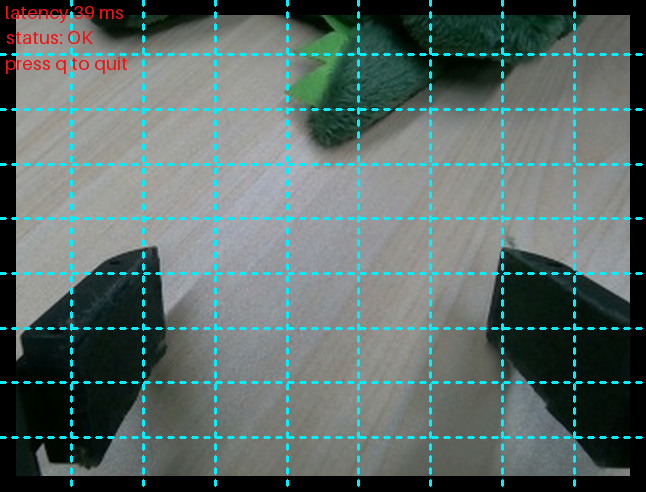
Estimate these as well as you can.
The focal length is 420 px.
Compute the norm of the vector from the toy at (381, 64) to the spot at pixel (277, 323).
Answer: approximately 8.4 centimeters
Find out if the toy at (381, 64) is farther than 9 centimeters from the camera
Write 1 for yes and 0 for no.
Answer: 1
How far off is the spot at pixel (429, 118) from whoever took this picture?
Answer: approximately 14.0 centimeters
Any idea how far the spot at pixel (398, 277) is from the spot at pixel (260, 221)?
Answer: approximately 4.1 centimeters
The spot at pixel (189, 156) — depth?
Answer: approximately 12.7 centimeters
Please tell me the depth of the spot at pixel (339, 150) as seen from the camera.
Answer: approximately 13.2 centimeters
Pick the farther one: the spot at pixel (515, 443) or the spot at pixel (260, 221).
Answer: the spot at pixel (260, 221)
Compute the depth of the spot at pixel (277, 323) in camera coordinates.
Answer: approximately 10.5 centimeters
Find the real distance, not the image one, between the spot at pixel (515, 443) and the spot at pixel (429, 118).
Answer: approximately 9.7 centimeters
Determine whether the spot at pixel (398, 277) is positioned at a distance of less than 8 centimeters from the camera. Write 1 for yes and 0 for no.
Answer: 0
